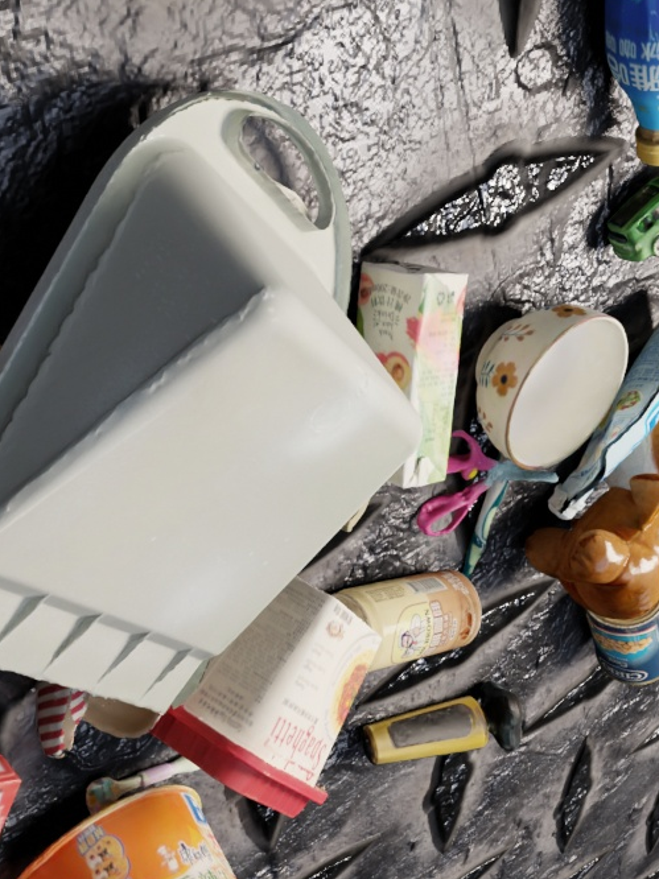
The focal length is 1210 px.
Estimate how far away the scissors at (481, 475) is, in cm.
86.3
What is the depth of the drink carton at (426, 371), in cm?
69.4
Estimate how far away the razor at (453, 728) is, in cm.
99.1
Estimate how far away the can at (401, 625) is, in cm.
85.3
